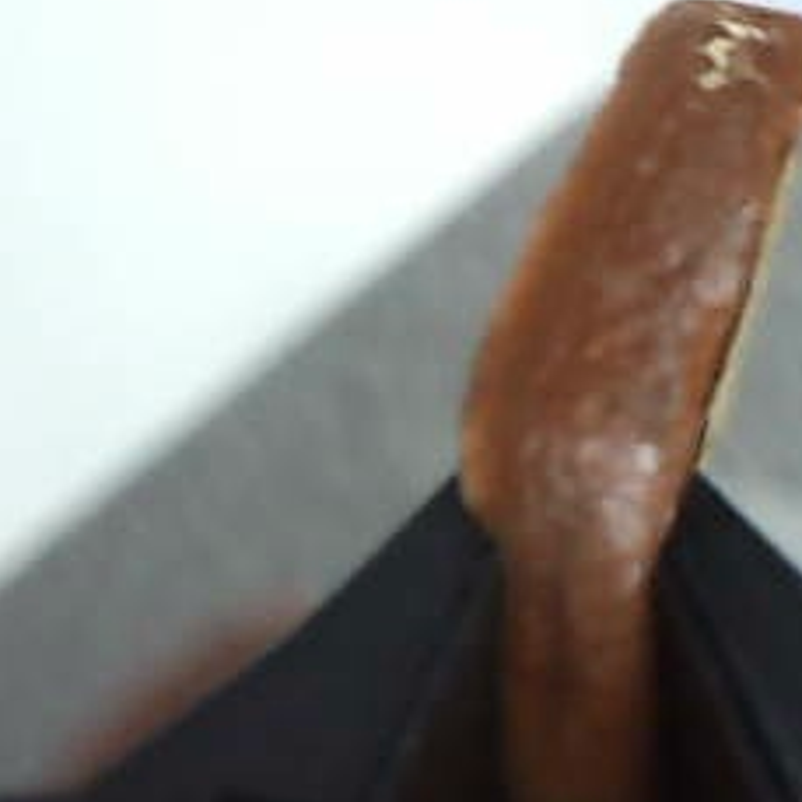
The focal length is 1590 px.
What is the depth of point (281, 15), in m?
0.800
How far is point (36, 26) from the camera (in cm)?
67.7
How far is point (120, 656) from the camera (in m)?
0.624
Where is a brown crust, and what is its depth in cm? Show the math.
Location: (604, 351)
Edges: (464, 413), (693, 462)
Span in pixels = sqrt((693 - 464)^2 + (462 - 413)^2) = 234 px
Actual span: about 1.6 cm
Depth = focal length * actual span / span in pixels = 1590 * 1.6 / 234 = 10.9 cm
